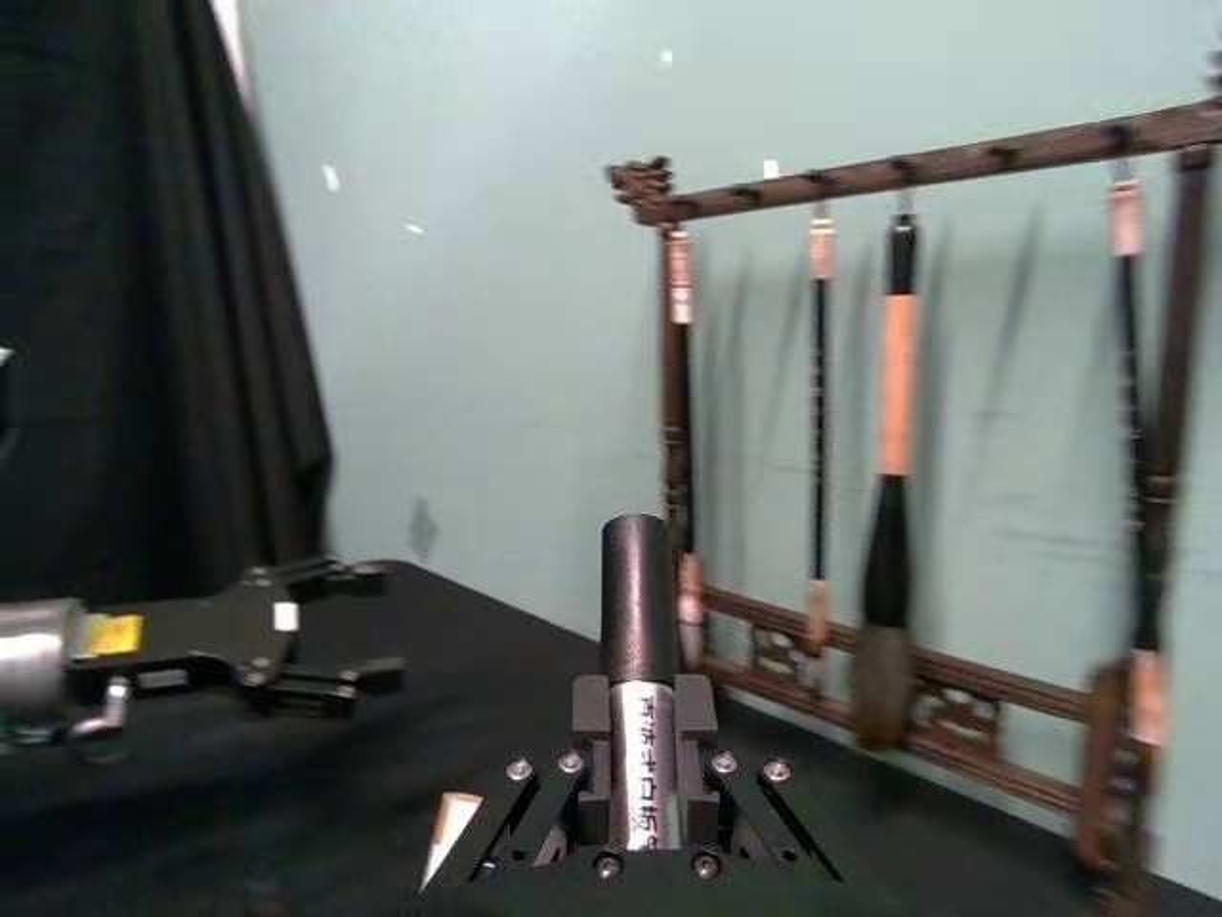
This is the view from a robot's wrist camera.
the black cylinder located at (638,577) width:
0.016 metres
further back: the yellow label located at (111,635) or the black cylinder located at (638,577):
the yellow label
